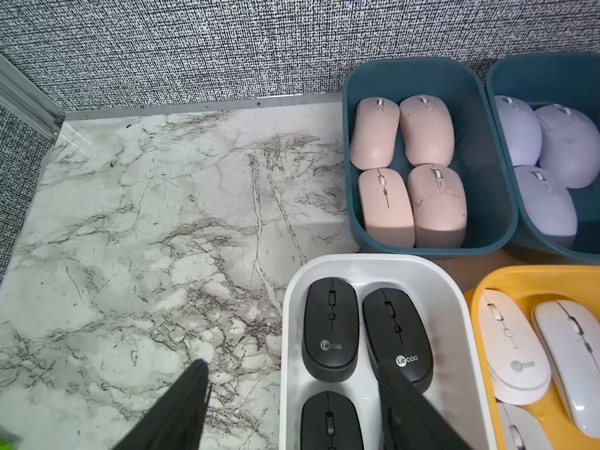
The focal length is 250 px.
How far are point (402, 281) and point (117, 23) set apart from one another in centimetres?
47.7

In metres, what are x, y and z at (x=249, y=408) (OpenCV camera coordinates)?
(-0.053, 0.177, 0.254)

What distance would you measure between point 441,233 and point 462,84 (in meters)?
0.173

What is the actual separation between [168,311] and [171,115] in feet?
0.933

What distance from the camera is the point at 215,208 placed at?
0.333m

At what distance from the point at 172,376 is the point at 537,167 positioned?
485 mm

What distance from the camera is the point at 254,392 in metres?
0.258

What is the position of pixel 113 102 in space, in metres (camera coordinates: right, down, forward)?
(-0.327, -0.201, 0.425)

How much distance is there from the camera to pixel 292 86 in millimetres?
417

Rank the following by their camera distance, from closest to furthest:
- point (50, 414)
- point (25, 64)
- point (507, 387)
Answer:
1. point (507, 387)
2. point (50, 414)
3. point (25, 64)

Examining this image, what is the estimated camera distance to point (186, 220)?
12.92 inches

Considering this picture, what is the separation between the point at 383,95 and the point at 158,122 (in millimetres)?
338

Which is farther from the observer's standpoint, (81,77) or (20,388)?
(81,77)

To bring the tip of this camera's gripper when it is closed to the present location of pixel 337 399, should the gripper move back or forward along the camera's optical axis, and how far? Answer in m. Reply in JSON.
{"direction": "forward", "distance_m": 0.142}

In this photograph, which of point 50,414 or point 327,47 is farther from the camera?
point 327,47

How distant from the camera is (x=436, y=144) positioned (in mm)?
315

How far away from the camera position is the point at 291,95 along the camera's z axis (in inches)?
16.73

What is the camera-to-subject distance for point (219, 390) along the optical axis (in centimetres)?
26.0

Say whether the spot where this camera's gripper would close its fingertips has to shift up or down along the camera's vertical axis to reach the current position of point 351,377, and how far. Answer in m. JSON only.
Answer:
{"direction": "down", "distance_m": 0.091}

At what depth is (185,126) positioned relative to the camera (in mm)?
383

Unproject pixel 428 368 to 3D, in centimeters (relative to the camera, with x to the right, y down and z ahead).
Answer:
(11.4, 12.1, 23.1)

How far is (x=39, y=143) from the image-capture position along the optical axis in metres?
0.429

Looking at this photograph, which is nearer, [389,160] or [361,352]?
[361,352]

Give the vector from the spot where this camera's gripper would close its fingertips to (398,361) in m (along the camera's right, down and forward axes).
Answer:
(0.095, 0.066, 0.140)

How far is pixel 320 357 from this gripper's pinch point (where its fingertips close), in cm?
15.6

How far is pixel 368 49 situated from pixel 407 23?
0.053m

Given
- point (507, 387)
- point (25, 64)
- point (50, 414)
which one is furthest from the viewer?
point (25, 64)
